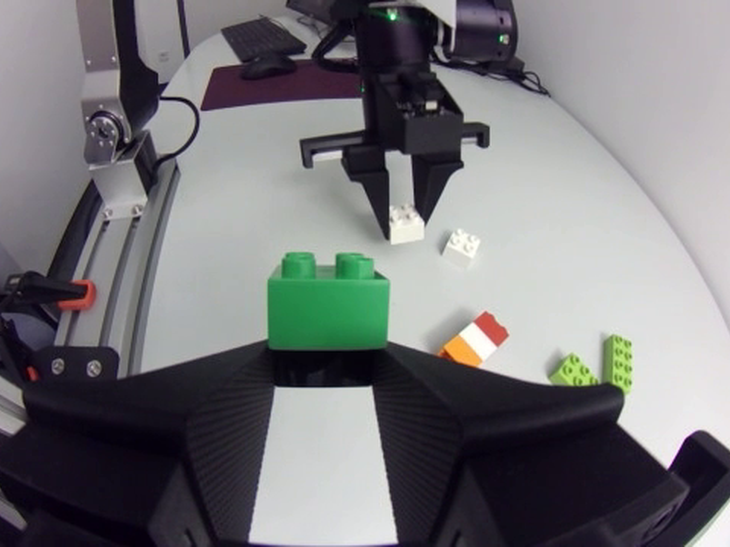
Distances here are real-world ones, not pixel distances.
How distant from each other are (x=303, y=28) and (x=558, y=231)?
103.2 centimetres

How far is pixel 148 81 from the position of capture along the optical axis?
25.4 centimetres

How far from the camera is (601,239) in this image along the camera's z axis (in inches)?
16.81

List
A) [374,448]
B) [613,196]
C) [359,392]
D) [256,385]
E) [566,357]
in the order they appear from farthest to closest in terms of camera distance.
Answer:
1. [613,196]
2. [566,357]
3. [359,392]
4. [374,448]
5. [256,385]

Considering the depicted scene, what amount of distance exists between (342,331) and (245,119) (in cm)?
53.0

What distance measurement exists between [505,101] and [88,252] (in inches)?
32.74

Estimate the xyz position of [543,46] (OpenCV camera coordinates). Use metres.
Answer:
(0.539, -0.637, 0.741)

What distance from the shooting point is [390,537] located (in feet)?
0.651

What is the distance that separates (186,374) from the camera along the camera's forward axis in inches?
2.30

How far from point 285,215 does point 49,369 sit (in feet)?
0.959

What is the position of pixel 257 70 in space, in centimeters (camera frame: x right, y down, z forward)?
(-21.3, -41.8, 60.0)

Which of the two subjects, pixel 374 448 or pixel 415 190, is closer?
pixel 374 448

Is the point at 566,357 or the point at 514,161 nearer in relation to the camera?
the point at 566,357

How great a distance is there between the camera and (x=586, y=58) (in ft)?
2.007

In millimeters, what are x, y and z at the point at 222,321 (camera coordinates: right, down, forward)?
(-126, 44, 289)

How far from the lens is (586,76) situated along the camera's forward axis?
637mm

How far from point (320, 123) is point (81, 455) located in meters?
0.552

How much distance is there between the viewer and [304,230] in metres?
0.367

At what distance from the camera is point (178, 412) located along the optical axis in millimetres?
40

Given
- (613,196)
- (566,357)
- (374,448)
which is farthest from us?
(613,196)

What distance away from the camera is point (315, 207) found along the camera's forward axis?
0.389 m

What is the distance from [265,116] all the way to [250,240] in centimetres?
28.5

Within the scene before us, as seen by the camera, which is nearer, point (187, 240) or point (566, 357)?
point (566, 357)
